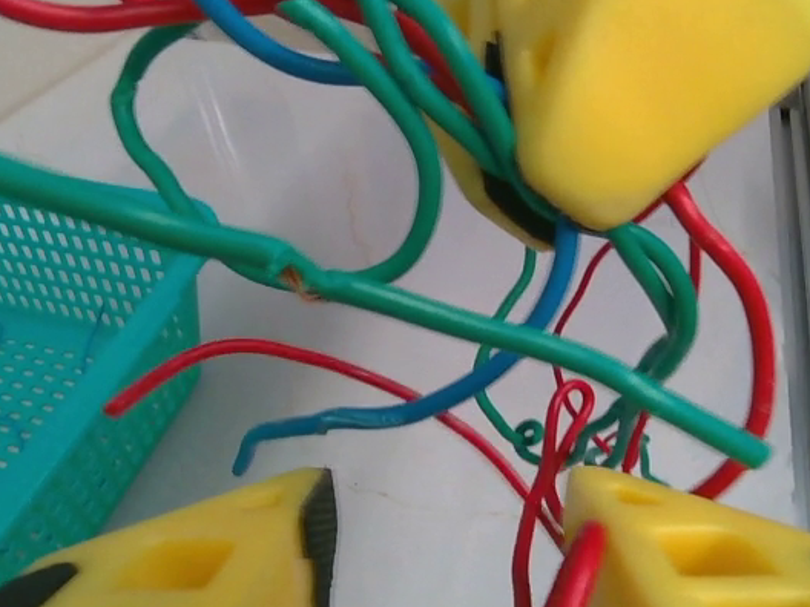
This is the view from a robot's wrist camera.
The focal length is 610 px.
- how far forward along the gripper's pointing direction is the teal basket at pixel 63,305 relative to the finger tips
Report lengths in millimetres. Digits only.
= 259
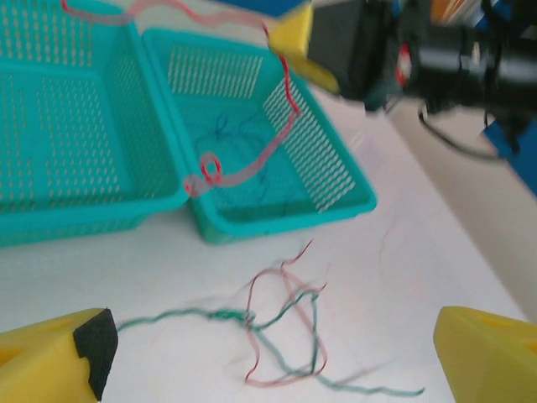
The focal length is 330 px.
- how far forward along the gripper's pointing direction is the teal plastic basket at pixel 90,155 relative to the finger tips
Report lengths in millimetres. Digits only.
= 335
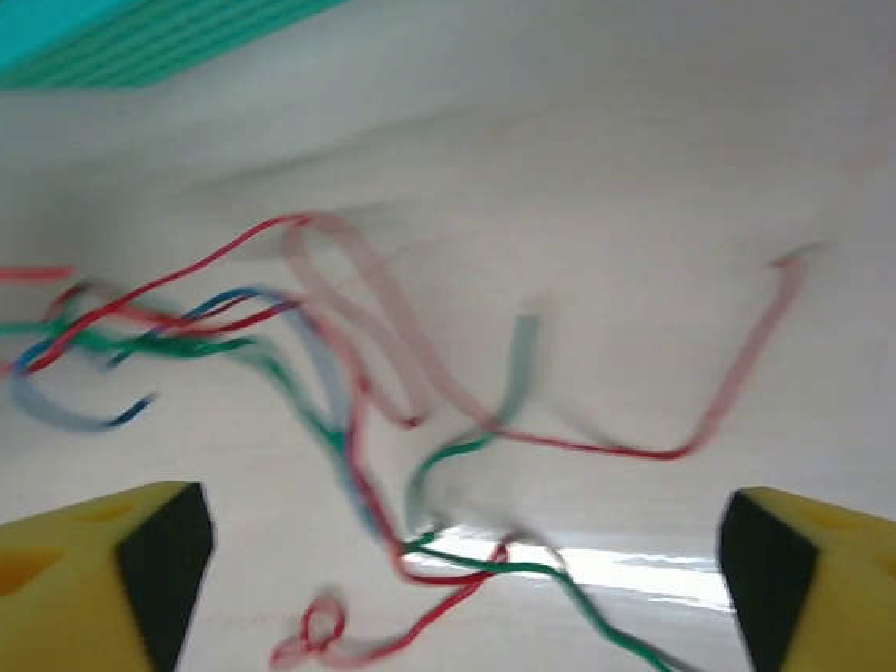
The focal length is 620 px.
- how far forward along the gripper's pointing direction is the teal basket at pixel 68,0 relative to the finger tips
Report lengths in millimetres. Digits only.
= 92
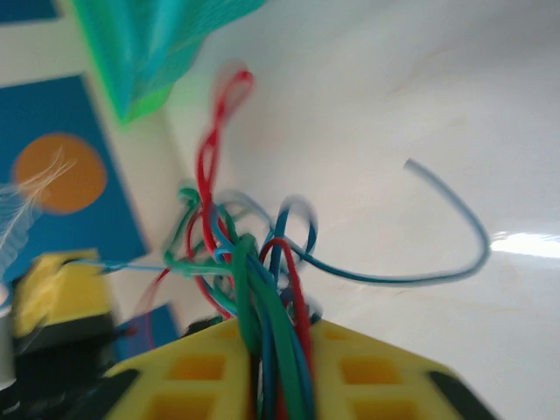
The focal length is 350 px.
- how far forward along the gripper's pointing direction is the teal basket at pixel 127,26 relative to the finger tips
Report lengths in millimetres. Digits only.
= 225
